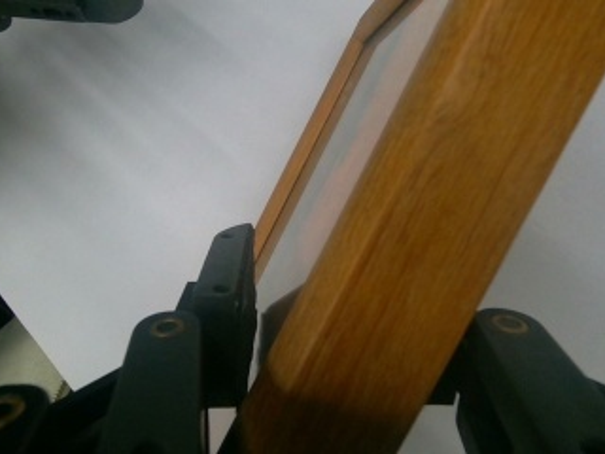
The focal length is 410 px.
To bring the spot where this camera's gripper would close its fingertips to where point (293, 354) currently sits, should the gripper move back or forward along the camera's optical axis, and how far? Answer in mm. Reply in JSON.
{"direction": "back", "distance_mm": 47}

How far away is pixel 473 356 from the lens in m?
0.07

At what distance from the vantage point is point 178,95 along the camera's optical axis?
195 millimetres

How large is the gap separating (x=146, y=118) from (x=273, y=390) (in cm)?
17.1

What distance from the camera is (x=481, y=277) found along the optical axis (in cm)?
6.3

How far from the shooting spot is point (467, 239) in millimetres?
62

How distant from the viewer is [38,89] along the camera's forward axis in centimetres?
21.7

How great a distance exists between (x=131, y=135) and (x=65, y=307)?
0.308 ft

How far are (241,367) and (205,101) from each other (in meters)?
0.15

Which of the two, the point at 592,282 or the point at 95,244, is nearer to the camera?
the point at 592,282

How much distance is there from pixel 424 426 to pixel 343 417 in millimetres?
111

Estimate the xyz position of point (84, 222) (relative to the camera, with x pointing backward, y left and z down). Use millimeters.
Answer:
(-203, 111, -2)

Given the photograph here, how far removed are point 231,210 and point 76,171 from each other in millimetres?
91

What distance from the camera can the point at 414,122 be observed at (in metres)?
0.06

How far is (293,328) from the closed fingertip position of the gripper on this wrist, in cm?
4.6

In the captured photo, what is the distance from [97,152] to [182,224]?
0.06 metres

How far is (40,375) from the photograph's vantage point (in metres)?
0.26

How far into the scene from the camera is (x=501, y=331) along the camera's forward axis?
70 millimetres

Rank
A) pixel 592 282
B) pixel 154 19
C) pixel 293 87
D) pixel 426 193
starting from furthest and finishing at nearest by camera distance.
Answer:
pixel 154 19 → pixel 293 87 → pixel 592 282 → pixel 426 193

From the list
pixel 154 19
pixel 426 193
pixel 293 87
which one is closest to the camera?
pixel 426 193

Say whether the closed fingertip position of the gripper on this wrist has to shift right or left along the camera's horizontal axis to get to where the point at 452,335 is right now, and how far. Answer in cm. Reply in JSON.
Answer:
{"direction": "right", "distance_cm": 2.1}

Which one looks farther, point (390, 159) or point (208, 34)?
point (208, 34)

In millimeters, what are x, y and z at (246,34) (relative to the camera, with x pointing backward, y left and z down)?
(-189, 26, -89)

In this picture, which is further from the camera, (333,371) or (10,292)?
(10,292)

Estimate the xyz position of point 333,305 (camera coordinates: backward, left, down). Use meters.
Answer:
(-0.063, -0.005, 0.012)

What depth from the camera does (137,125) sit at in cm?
20.0

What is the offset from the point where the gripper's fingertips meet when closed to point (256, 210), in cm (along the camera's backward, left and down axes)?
(-6.9, 2.3, -1.4)
